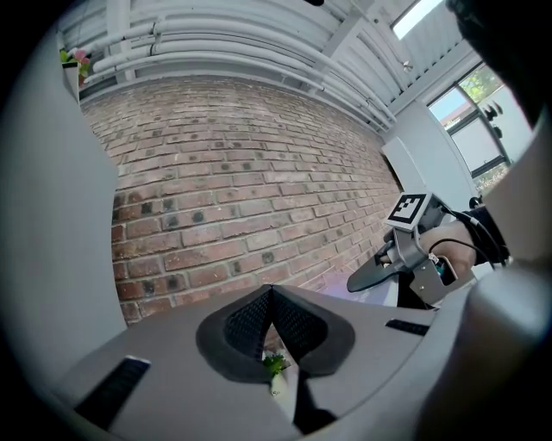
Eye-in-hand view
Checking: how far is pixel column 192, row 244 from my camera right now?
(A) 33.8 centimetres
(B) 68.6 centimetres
A

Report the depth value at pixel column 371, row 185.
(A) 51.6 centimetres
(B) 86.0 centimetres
B

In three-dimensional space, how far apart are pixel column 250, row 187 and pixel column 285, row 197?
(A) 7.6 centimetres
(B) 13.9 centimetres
B

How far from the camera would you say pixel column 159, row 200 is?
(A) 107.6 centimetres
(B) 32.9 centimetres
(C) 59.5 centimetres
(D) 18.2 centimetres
B

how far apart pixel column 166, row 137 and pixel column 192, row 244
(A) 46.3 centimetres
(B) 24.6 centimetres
A

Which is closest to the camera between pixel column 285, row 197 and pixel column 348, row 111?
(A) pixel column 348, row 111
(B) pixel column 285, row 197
B

